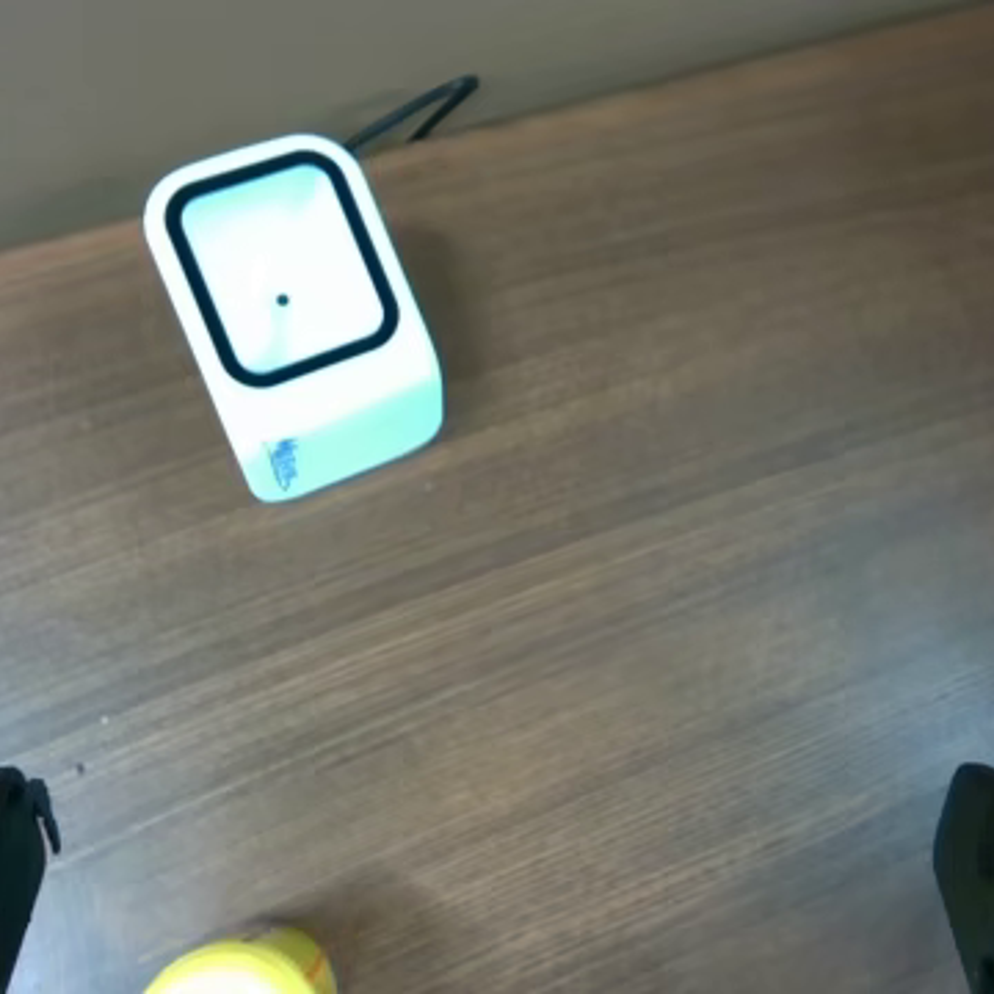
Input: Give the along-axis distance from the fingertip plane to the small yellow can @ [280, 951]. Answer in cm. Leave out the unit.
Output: 11.7
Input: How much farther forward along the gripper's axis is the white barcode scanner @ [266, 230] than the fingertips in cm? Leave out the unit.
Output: 29.1
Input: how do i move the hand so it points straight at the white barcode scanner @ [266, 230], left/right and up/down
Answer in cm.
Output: left by 8.9; up by 1.2
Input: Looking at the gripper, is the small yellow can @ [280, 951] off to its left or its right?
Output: left
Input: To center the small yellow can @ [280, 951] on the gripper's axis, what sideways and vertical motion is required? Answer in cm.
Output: left by 6.6; down by 17.8
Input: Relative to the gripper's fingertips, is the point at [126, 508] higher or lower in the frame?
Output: higher
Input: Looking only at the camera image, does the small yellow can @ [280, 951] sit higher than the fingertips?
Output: no
